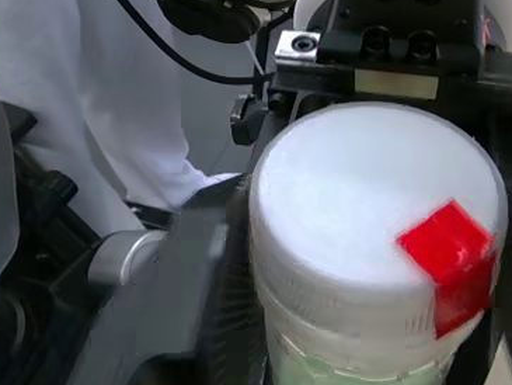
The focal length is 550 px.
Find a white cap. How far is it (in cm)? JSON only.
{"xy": [375, 186], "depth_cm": 8.0}
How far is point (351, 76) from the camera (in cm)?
11.9
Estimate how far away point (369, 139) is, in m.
0.09
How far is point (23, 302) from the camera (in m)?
0.36
